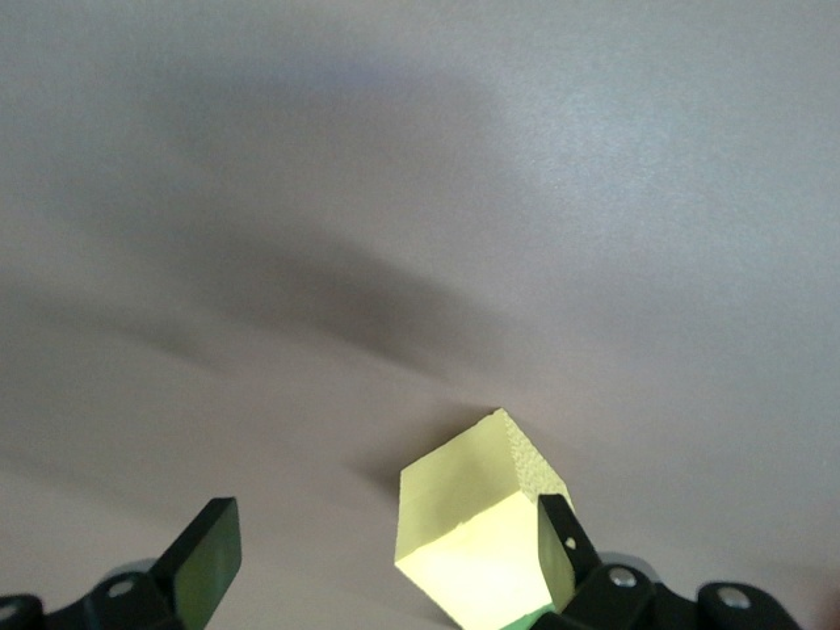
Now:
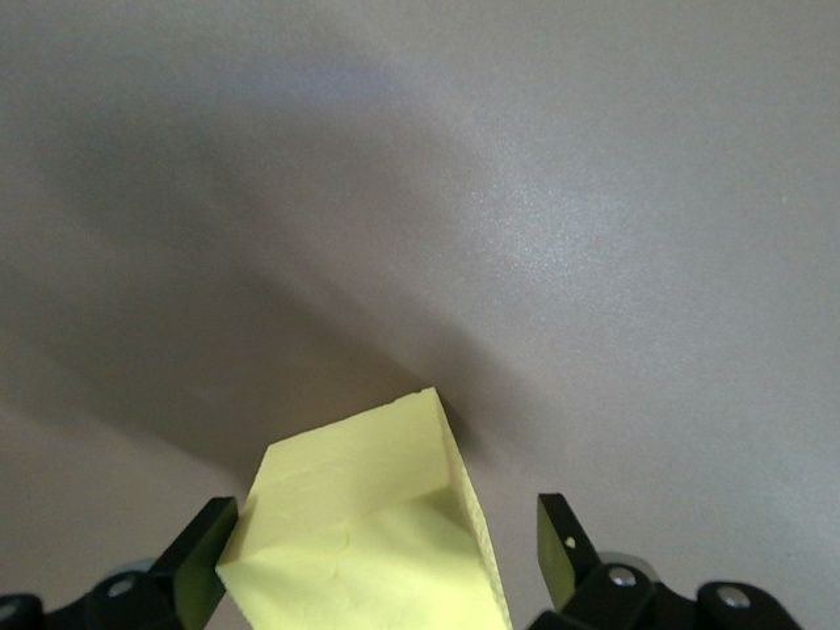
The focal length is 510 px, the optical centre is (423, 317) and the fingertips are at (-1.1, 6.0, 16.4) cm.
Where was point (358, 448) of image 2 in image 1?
[460, 466]
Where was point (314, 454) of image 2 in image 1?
[435, 473]
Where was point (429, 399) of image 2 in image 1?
[500, 419]
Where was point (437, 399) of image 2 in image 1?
[507, 417]
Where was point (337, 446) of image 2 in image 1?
[447, 466]
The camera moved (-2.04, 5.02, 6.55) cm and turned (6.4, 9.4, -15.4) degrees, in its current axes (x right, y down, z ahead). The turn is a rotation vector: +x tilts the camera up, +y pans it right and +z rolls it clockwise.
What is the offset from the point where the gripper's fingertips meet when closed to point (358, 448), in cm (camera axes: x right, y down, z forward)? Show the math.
Match in image 1: (460, 466)
Lens distortion: small
Without the rotation = (460, 466) rotated by (-6.4, -9.4, 15.4) degrees = (326, 524)
Parallax in y = 524 - 448 = 76 px
Pixels from centre = 524 - 317 = 207 px
Depth = (focal length * move down - pixels from centre * move ahead) / parallax = (510 * 5.02 - 207 * 6.55) / 76 = (2560.2 - 1355.85) / 76 = 1204.35 / 76 = 15.8 cm
Right of the camera = (x - centre x) * depth / focal length = (358 - 423) * 15.8 / 510 = -2.0 cm
Down from the camera = (y - centre y) * depth / focal length = (448 - 317) * 15.8 / 510 = 4.1 cm
Offset = (right, down, depth) - fingertips = (-2.0, 4.1, 15.8) - (-1.1, 6.0, 16.4) = (-0.9, -1.9, -0.6) cm
Between the fingers? no
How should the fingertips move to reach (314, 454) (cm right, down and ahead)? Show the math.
Match in image 1: (435, 473)
Lens distortion: small
Without the rotation = (435, 473) rotated by (-6.4, -9.4, 15.4) degrees = (298, 526)
Parallax in y = 526 - 454 = 72 px
Pixels from centre = 526 - 317 = 209 px
Depth = (focal length * move down - pixels from centre * move ahead) / parallax = (510 * 5.02 - 209 * 6.55) / 72 = (2560.2 - 1368.95) / 72 = 1191.25 / 72 = 16.5 cm
Right of the camera = (x - centre x) * depth / focal length = (314 - 423) * 16.5 / 510 = -3.5 cm
Down from the camera = (y - centre y) * depth / focal length = (454 - 317) * 16.5 / 510 = 4.4 cm
Offset = (right, down, depth) - fingertips = (-3.5, 4.4, 16.5) - (-1.1, 6.0, 16.4) = (-2.4, -1.6, 0.1) cm
Between the fingers? maybe
